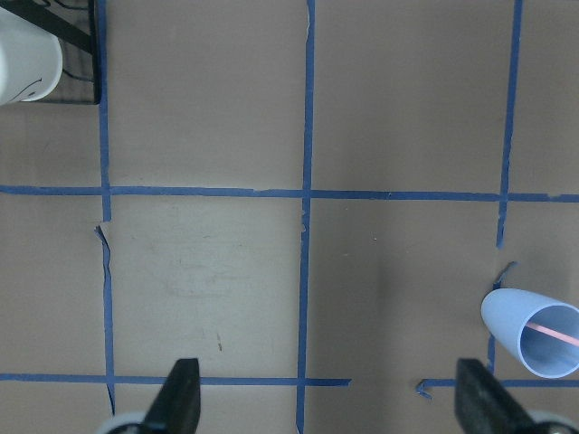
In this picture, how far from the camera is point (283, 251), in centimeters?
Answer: 51.6cm
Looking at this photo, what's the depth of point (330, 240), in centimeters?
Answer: 51.5cm
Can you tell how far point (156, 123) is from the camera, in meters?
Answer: 0.496m
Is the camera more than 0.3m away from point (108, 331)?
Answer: yes
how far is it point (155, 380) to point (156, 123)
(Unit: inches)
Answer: 12.6in
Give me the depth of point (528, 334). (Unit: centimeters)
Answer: 50.1cm
